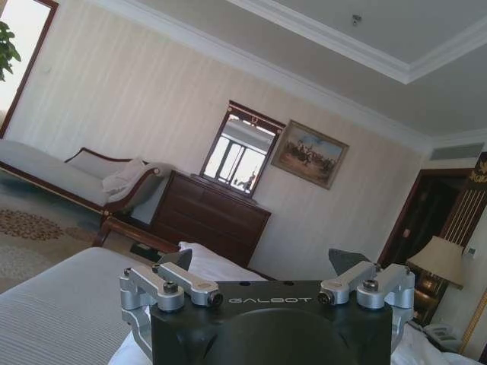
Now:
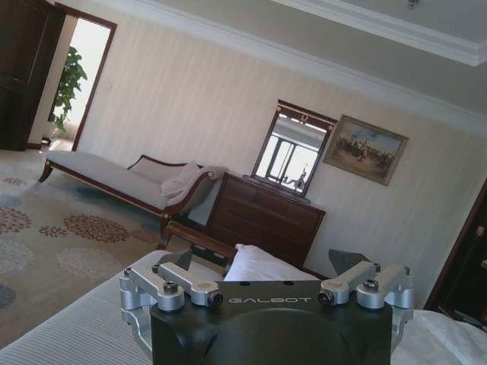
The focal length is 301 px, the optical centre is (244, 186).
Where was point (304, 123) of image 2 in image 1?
[254, 125]
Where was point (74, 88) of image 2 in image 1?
[4, 69]
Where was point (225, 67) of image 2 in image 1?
[177, 63]
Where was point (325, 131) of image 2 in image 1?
[273, 135]
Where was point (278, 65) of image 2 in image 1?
[231, 66]
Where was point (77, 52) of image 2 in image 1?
[8, 29]
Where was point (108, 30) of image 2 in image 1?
[47, 8]
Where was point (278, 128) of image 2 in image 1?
[228, 130]
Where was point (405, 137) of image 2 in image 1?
[346, 144]
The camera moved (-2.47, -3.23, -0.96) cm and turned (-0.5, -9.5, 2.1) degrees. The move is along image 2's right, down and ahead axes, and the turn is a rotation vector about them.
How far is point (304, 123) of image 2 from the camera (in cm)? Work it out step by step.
In image 1: (254, 125)
Lens distortion: small
Corrected for the turn = (254, 125) rotated by (0.5, 9.5, -2.1) degrees = (302, 120)
Parallax in y = 120 - 123 = -3 px, too small to triangulate
Depth ≈ 358.0 cm
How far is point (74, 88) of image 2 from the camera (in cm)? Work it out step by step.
In image 1: (4, 69)
Lens distortion: small
Corrected for the turn = (4, 69) rotated by (0.5, 9.5, -2.1) degrees = (73, 86)
Parallax in y = 86 - 88 = -2 px, too small to triangulate
Depth ≈ 457.3 cm
